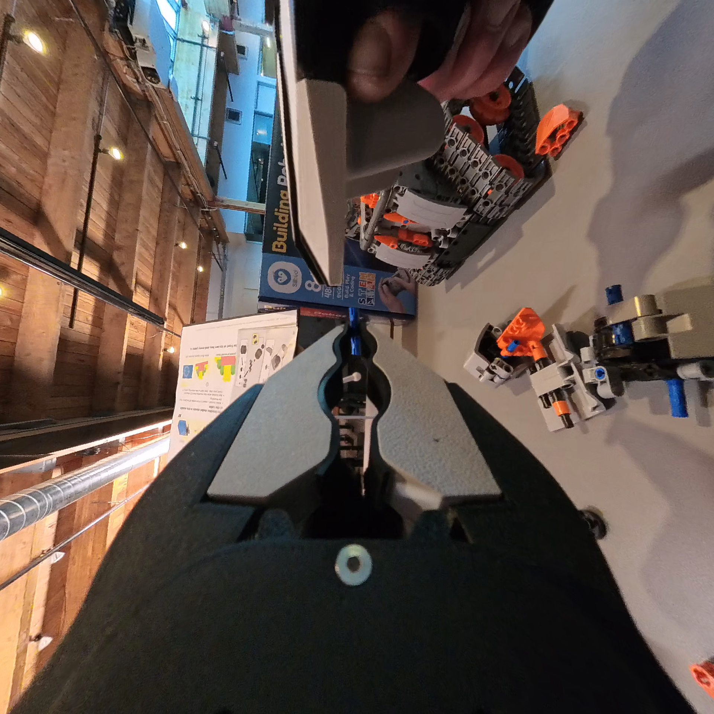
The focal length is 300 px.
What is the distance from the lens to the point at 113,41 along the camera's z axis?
3.367 metres

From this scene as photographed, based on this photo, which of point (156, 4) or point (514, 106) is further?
point (156, 4)

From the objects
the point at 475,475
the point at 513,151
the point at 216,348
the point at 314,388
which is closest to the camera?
the point at 475,475

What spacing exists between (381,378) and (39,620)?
5281mm

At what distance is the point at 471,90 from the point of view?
0.462 ft

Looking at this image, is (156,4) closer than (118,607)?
No

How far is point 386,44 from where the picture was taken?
0.295 feet

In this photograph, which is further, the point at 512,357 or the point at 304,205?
the point at 512,357

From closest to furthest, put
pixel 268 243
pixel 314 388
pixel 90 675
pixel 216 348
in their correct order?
pixel 90 675 < pixel 314 388 < pixel 268 243 < pixel 216 348

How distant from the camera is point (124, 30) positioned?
3.160m

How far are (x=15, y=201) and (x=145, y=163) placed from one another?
7.316ft

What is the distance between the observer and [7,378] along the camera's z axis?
2733mm

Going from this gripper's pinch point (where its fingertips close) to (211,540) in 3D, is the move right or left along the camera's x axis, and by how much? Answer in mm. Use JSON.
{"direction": "left", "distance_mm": 27}

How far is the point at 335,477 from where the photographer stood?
0.076 meters

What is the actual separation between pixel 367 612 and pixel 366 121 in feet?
0.450

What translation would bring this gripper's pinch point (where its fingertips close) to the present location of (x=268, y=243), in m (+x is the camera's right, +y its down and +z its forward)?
(-0.117, -0.134, 0.243)

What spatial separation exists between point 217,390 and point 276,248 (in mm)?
236

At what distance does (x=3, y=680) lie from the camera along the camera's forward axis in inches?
98.67

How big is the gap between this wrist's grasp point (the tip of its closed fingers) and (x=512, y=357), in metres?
0.142

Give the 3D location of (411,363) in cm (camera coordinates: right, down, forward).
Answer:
(1.9, 0.2, 10.4)

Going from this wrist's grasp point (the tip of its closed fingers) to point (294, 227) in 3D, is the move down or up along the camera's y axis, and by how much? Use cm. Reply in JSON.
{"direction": "up", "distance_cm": 4.7}

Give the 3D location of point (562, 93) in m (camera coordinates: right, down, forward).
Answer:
(0.147, -0.188, 0.214)

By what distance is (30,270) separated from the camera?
2886 millimetres

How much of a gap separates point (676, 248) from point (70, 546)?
5.505 meters

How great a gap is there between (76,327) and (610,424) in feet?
16.111

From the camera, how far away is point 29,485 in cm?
266.9

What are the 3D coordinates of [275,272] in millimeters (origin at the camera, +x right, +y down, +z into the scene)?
(-107, -111, 392)
